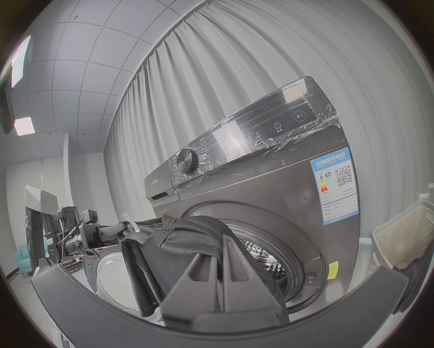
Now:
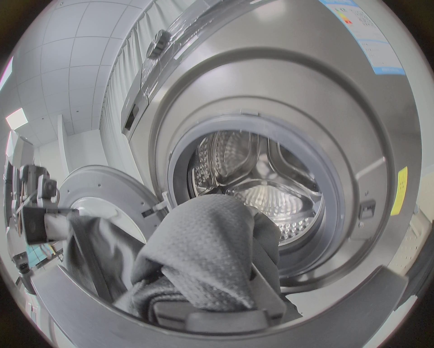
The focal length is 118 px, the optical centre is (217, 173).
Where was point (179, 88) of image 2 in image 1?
[206, 203]
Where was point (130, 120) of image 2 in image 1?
[157, 196]
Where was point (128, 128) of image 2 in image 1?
[154, 199]
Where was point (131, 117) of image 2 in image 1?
[159, 196]
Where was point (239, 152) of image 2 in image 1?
hidden
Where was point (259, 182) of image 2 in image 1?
hidden
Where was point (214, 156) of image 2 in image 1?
hidden
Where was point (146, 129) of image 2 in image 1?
[175, 211]
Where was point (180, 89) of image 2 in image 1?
[206, 203]
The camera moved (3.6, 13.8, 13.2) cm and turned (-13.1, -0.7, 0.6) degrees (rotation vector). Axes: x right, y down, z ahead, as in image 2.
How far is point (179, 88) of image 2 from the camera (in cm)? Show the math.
Same point in image 1: (206, 203)
Lens distortion: too large to triangulate
Depth by eye ≈ 15.4 cm
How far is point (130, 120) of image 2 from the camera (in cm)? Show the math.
Same point in image 1: (157, 196)
Lens distortion: too large to triangulate
Depth by eye ≈ 26.3 cm
